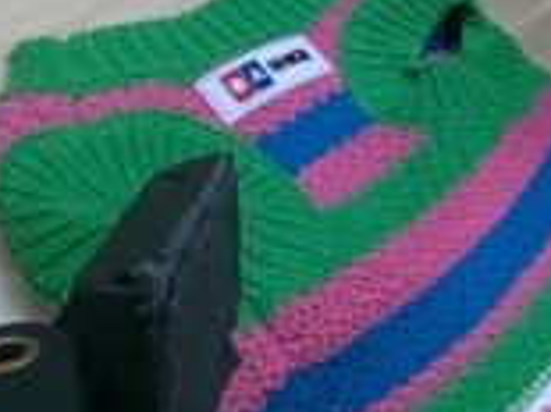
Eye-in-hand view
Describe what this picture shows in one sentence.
A knitted garment with green, pink and blue bands and a white label lies on a pale surface, with a black gripper part in front of it.
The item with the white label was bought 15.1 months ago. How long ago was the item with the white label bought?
15.1 months ago
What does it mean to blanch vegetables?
Boil them briefly, then cool them in ice water.
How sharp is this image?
It is rather soft and blurry, with little fine detail.
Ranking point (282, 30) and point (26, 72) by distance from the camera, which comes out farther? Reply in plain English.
Of the two, point (282, 30) and point (26, 72), the farther is point (282, 30).
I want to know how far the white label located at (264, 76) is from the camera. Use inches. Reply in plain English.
From where the picture was taken, the white label located at (264, 76) is about 7.7 inches away.
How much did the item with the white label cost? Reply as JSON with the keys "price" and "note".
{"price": null, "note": "The price can't be told from the photo."}
